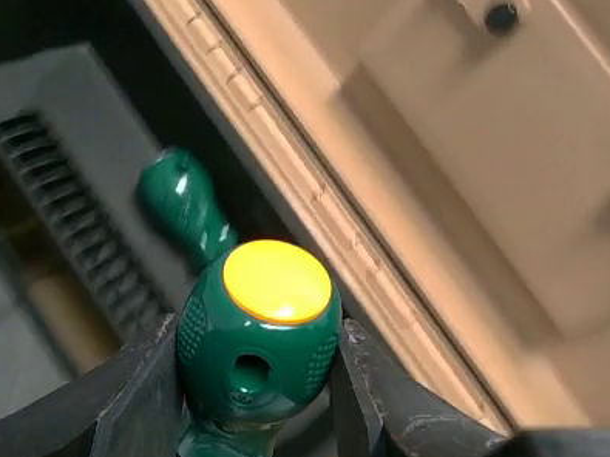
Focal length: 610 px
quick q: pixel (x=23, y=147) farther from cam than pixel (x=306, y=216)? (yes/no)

No.

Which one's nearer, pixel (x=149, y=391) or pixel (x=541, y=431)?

Pixel (x=541, y=431) is closest.

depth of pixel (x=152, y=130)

I'd say 33.7 cm.

